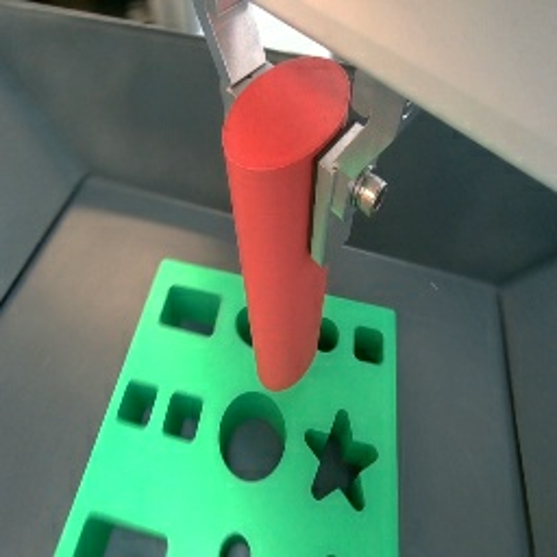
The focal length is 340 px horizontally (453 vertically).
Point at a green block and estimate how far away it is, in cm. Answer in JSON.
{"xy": [162, 471], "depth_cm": 24.8}
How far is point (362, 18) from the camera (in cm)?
7.6
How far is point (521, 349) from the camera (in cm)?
33.4
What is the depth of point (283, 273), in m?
0.137
